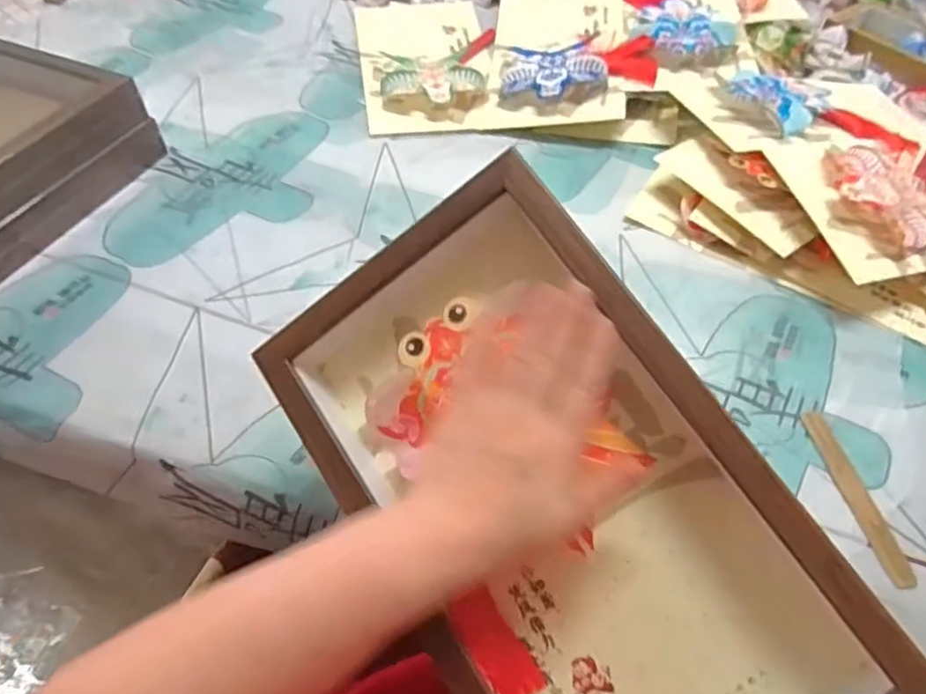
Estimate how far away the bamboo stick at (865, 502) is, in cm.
48.1
